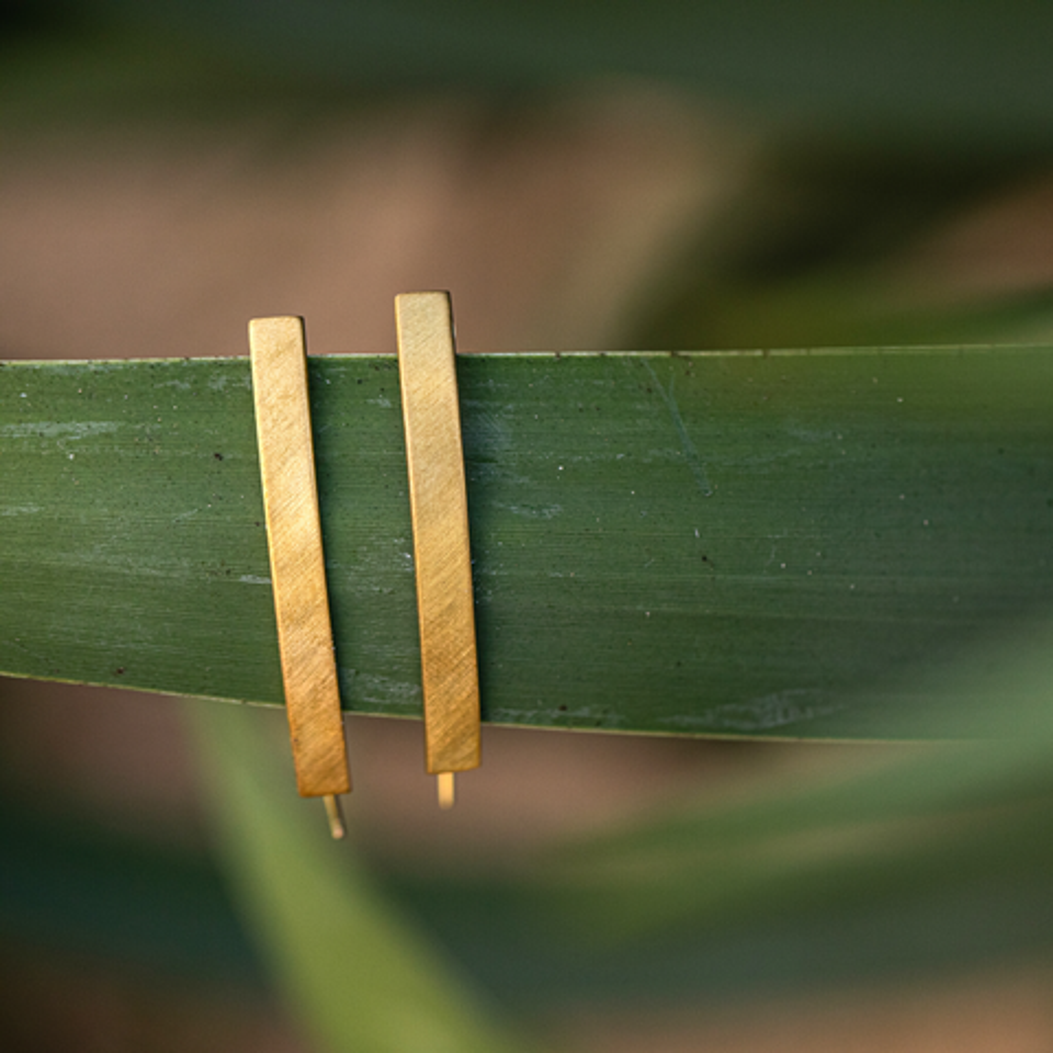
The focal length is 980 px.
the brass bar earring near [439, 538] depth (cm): 7.1
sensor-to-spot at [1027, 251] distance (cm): 9.8
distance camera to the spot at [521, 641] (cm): 7.5
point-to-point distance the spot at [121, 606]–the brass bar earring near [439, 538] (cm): 2.7
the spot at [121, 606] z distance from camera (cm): 7.7
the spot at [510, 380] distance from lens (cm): 7.1
